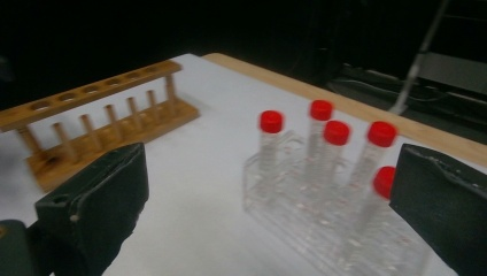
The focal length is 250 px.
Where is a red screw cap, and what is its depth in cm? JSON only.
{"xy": [271, 117], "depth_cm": 20.3}
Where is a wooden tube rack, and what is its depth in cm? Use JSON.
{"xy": [56, 162], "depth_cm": 32.1}
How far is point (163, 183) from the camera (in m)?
0.32
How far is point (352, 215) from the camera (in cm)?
19.7
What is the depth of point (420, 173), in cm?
7.6
